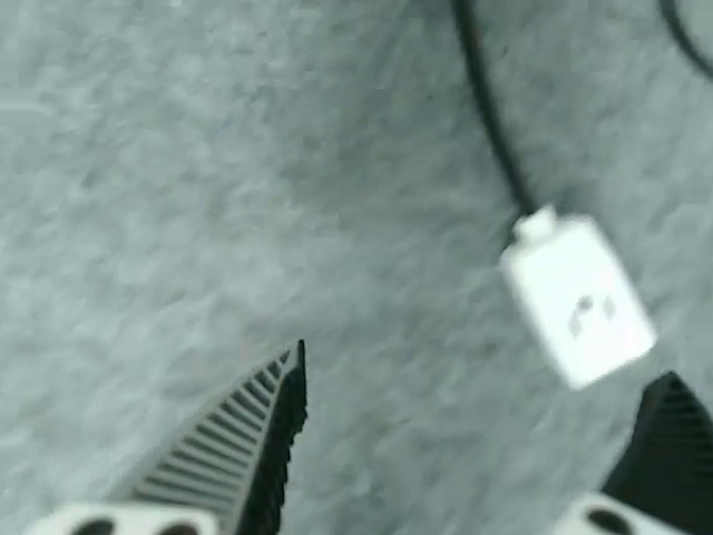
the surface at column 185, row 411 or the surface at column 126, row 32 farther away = surface at column 185, row 411
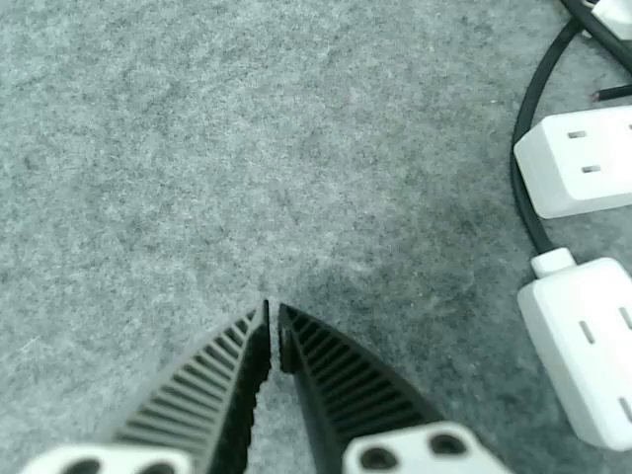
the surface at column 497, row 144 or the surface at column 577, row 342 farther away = surface at column 497, row 144
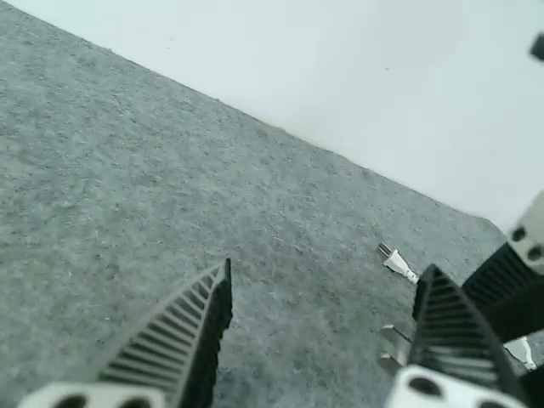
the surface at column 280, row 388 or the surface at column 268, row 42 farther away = surface at column 268, row 42
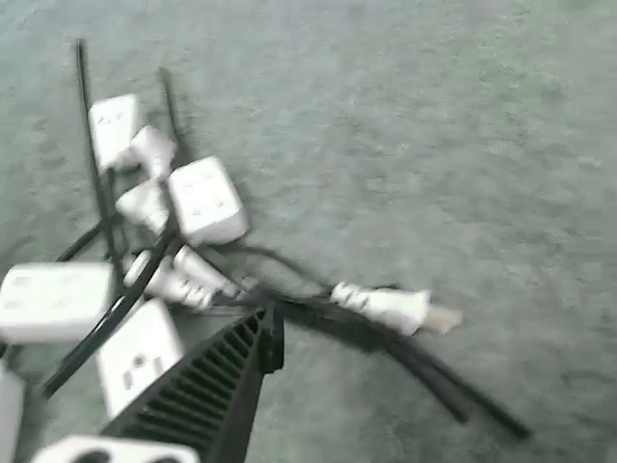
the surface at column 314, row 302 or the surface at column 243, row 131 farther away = surface at column 243, row 131
